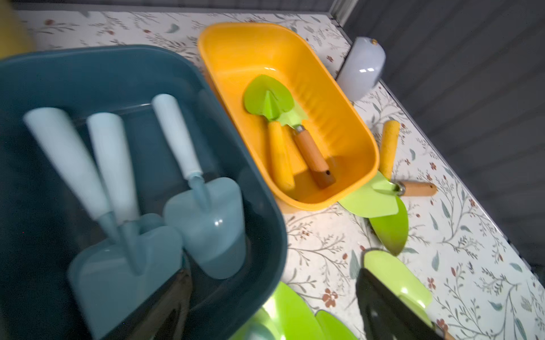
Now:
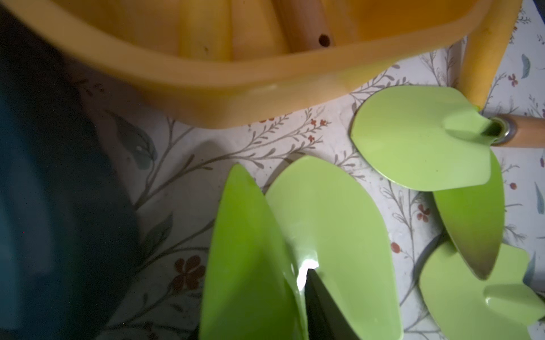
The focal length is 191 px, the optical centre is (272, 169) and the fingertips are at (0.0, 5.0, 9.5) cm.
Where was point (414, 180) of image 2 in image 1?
[362, 212]
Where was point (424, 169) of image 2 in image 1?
[366, 208]
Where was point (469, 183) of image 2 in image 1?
[388, 213]
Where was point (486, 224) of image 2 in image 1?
[397, 232]
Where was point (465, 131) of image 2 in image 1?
[384, 190]
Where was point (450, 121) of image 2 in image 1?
[375, 185]
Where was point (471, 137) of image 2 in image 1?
[387, 192]
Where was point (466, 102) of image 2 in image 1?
[382, 176]
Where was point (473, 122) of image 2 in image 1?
[387, 185]
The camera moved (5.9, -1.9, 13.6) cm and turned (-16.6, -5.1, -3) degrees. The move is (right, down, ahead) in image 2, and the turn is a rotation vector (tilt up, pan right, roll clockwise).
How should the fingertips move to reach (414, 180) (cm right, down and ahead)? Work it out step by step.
In image 1: (362, 212)
Lens distortion: small, but non-square pixels can throw off triangulation
Depth ≈ 11.9 cm
Right of the camera = (x - centre x) · depth / focal length = (414 - 272) · 11.9 / 191 = 8.8 cm
Down from the camera = (y - centre y) · depth / focal length = (180 - 169) · 11.9 / 191 = 0.7 cm
Offset = (right, down, depth) - fingertips = (8.8, 0.7, 11.9) - (0.0, 5.0, 9.5) = (8.8, -4.3, 2.4) cm
Between the fingers? no
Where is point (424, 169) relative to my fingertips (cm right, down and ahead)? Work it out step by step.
In image 1: (366, 208)
Lens distortion: small, but non-square pixels can throw off triangulation
Depth ≈ 12.1 cm
Right of the camera = (x - centre x) · depth / focal length = (424 - 272) · 12.1 / 191 = 9.6 cm
Down from the camera = (y - centre y) · depth / focal length = (169 - 169) · 12.1 / 191 = 0.0 cm
Offset = (right, down, depth) - fingertips = (9.6, 0.0, 12.1) - (0.0, 5.0, 9.5) = (9.6, -5.0, 2.6) cm
Between the fingers? no
